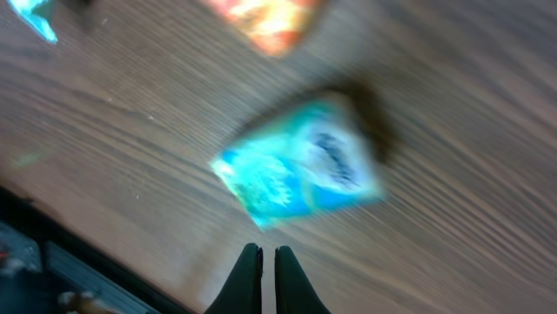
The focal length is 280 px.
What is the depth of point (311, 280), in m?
0.215
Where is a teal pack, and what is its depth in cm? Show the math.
Location: (297, 170)
Endpoints: (272, 121), (318, 212)
Size in the image = √((318 − 272)² + (212 − 121)²) = 102 px
Actual size ≈ 5.0 cm
Depth = focal length × actual size / size in the image = 280 × 5.0 / 102 = 13.7 cm
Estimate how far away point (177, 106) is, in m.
0.176
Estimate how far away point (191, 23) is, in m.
0.146
